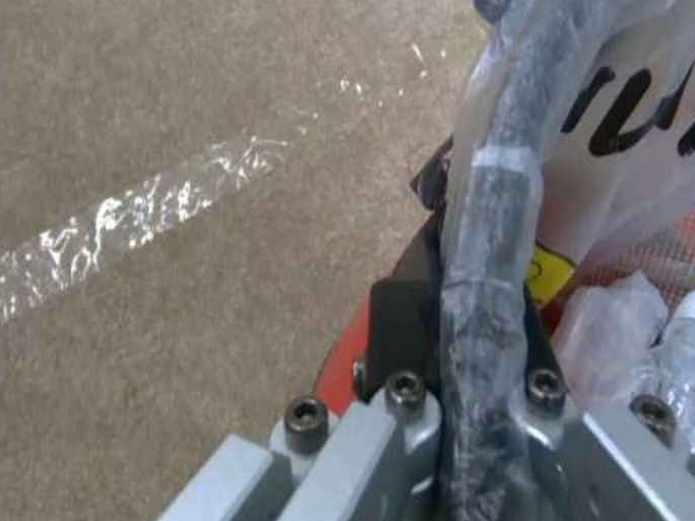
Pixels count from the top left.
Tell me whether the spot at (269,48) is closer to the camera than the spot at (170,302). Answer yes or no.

no

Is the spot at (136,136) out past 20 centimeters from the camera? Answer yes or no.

yes

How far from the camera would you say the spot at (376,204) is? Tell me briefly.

About 52.4 centimeters.

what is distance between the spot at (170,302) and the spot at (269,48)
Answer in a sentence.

My estimate is 25.0 centimeters.

